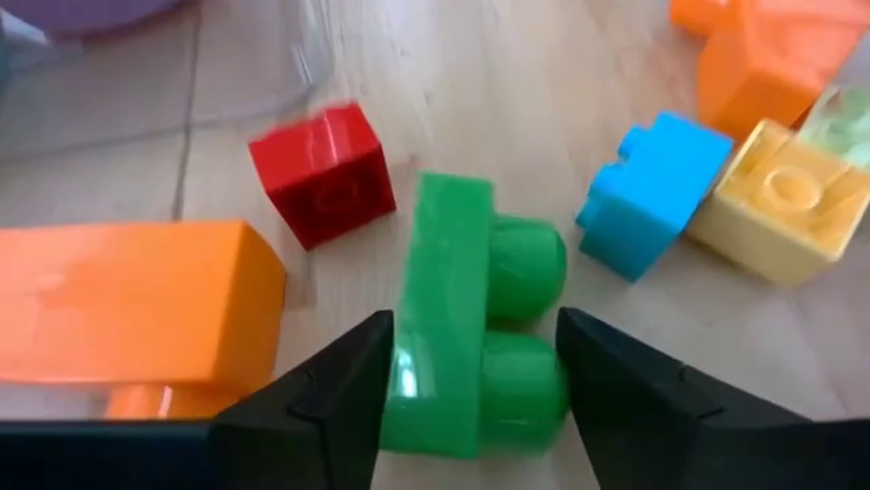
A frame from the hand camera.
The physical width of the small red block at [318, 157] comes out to 3 cm.
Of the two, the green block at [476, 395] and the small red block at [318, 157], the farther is the small red block.
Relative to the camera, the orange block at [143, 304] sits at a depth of 10 cm.
